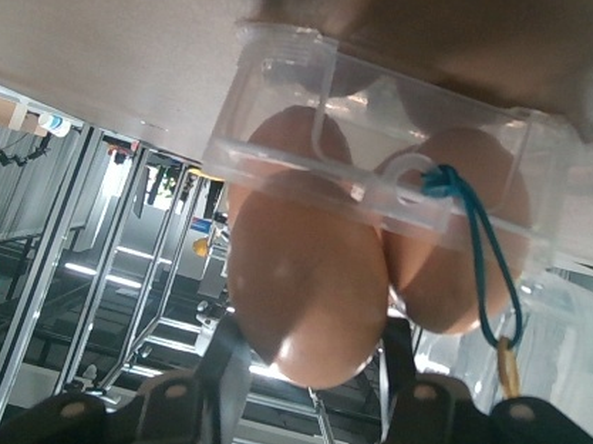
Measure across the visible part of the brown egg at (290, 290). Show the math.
True span ≈ 4.3 cm
Edges: (227, 274), (385, 316)
Apparent span = √((385 - 227)² + (316 - 274)²) = 163 px
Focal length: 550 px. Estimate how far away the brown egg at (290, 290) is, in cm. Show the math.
Distance = focal length · true span / apparent span = 550 · 4.3 / 163 = 14.5 cm
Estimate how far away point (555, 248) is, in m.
0.140
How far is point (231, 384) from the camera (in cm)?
13.3
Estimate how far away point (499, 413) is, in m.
0.108
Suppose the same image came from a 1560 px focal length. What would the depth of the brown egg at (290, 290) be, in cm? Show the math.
Distance = focal length · true span / apparent span = 1560 · 4.3 / 163 = 41.2 cm
